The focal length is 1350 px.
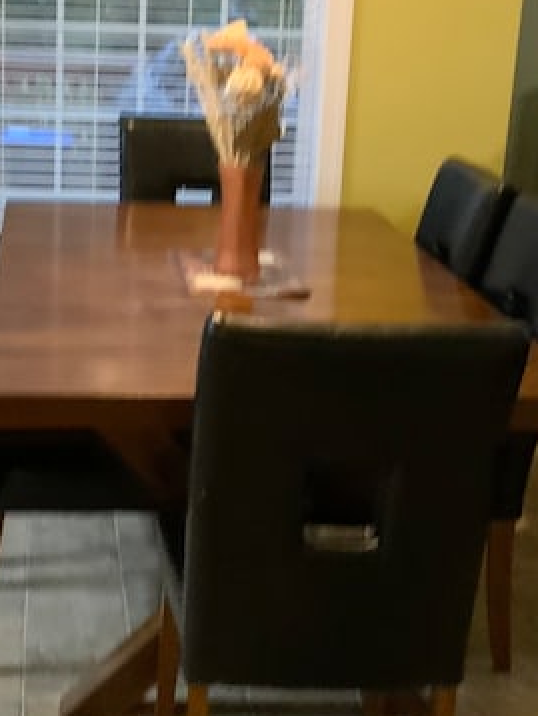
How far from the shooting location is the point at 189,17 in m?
4.29

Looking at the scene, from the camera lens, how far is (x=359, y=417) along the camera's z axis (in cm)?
187

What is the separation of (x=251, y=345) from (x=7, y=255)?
1209 mm

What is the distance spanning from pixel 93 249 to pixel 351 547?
3.92ft

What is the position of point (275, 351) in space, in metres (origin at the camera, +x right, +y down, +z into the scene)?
(0.01, -0.01, 1.81)

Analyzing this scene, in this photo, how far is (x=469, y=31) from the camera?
4.36 meters

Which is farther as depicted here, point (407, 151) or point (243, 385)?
point (407, 151)

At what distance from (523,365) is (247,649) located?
59cm

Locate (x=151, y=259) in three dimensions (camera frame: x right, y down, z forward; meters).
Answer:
(-0.25, -0.21, 2.88)

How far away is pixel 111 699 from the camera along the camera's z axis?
2534mm

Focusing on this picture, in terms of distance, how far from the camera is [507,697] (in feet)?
8.94

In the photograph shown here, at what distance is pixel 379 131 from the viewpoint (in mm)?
4393

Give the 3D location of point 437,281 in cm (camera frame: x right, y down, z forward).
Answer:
(35, -16, 286)

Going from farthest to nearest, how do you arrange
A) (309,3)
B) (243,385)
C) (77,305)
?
(309,3) > (77,305) > (243,385)

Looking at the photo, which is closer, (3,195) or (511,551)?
(511,551)

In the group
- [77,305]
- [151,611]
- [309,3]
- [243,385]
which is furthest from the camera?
[309,3]

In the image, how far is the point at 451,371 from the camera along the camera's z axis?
73.0 inches

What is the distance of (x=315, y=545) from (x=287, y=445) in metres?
0.19

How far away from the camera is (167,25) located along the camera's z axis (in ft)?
14.0

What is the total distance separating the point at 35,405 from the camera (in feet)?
6.54

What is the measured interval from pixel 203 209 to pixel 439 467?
5.61ft

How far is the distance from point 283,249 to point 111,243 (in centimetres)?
40
